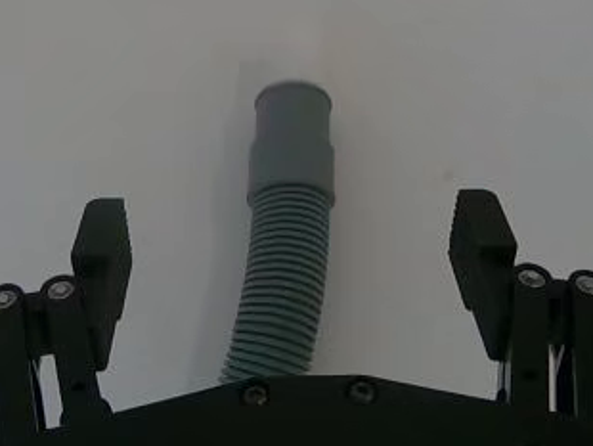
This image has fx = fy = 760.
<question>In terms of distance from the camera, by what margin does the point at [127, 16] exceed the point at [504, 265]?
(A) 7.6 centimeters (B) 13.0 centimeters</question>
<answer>B</answer>
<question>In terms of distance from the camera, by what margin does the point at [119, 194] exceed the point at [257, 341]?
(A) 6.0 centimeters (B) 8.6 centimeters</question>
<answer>A</answer>
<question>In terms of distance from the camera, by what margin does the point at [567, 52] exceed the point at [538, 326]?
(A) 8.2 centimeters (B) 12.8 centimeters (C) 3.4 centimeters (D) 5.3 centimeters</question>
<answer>B</answer>
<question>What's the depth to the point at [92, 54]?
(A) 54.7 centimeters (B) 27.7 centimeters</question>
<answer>B</answer>
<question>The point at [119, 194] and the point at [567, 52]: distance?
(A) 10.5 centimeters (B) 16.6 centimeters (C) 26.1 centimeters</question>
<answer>B</answer>
